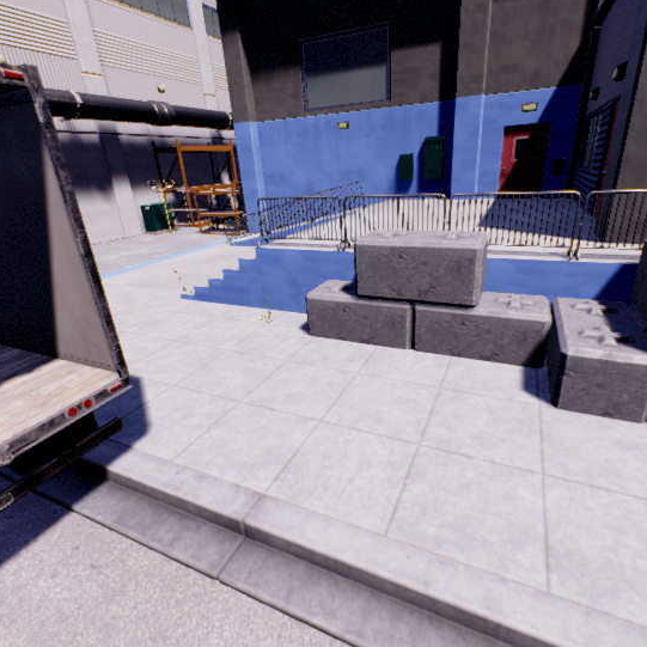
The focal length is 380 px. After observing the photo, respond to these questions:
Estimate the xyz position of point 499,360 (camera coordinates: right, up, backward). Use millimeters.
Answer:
(2727, -570, -5797)

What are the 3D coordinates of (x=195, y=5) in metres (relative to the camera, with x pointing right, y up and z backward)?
(-7.58, 19.00, -23.11)

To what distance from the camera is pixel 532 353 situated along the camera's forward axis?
5.53 m

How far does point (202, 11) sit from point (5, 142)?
27.0m

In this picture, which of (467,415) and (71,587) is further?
(467,415)

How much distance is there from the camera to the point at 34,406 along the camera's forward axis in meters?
3.66

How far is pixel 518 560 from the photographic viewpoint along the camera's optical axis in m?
2.99

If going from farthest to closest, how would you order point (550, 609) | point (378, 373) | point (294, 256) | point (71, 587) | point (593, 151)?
point (593, 151) > point (294, 256) > point (378, 373) > point (71, 587) > point (550, 609)

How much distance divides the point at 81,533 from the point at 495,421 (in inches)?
181

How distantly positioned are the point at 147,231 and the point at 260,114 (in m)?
9.15

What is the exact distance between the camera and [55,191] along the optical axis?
347cm

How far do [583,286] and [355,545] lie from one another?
5182 mm

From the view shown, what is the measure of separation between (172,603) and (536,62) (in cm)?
1652

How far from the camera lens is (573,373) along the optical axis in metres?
4.44

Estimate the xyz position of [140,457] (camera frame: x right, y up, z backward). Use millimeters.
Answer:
(-2064, -1518, -4448)

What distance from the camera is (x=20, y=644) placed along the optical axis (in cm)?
304

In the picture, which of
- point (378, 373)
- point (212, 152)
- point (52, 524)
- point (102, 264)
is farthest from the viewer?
point (212, 152)

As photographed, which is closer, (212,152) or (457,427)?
(457,427)

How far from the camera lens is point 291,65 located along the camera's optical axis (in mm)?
16238

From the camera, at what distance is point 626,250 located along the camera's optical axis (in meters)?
6.12

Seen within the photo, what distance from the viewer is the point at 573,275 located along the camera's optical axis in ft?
19.0

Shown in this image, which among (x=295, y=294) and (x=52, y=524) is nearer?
(x=52, y=524)

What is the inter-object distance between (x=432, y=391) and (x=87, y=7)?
77.6ft
